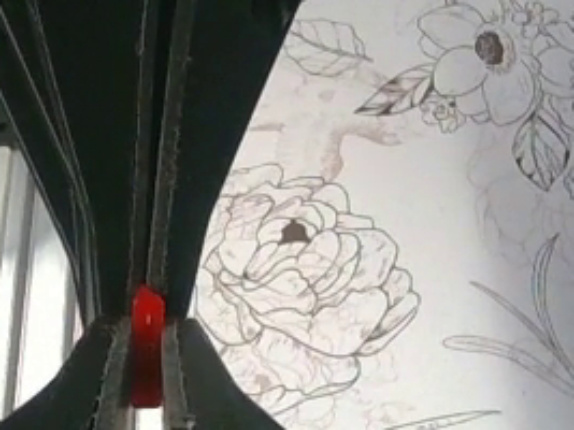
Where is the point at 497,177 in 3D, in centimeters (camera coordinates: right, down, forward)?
(10.6, -1.9, 45.3)

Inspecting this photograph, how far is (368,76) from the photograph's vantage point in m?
0.491

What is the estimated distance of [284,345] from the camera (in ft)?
1.376

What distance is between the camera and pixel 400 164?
462 mm

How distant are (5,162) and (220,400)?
41.8 cm

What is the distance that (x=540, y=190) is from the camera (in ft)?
1.468

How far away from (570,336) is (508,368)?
0.033 meters

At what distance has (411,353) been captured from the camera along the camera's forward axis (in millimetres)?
412

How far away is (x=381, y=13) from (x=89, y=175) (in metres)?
0.400

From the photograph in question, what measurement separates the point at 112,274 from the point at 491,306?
30.4 cm

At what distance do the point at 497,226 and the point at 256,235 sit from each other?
12.0 centimetres

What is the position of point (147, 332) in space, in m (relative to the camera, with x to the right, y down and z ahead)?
(-0.023, 0.020, 0.139)

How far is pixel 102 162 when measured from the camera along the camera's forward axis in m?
0.137

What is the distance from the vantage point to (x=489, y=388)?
40.2cm

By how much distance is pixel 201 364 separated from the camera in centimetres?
11.5

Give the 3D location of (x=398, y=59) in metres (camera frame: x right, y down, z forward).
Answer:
(0.061, -0.088, 0.495)

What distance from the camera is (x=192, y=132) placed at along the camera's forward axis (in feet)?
0.455

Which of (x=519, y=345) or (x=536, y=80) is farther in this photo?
(x=536, y=80)

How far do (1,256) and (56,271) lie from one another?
0.035 metres
